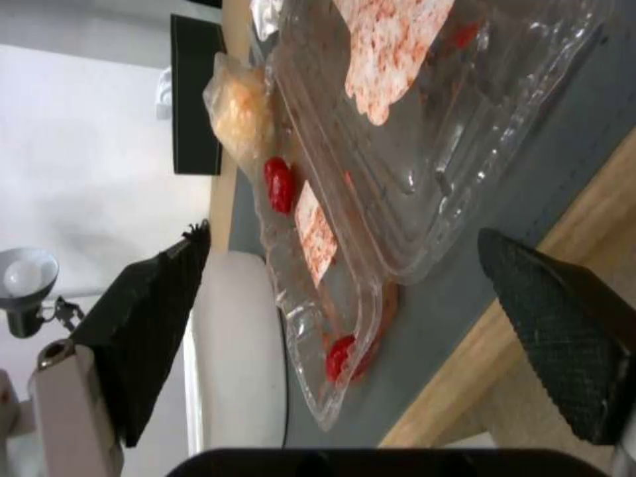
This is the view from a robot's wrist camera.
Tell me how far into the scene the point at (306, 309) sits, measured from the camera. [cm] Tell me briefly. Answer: In camera coordinates, the point at (306, 309) has a depth of 22.8 centimeters.
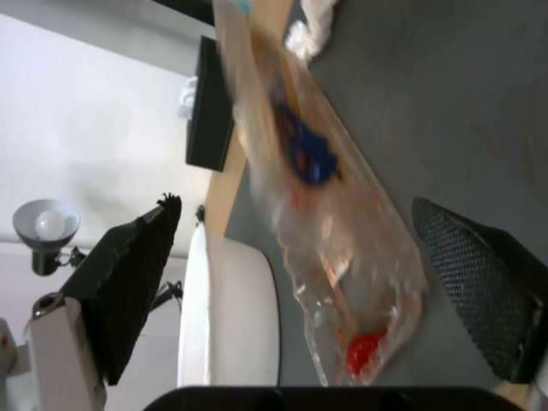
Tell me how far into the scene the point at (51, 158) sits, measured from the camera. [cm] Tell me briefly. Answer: In camera coordinates, the point at (51, 158) has a depth of 71.9 centimeters.
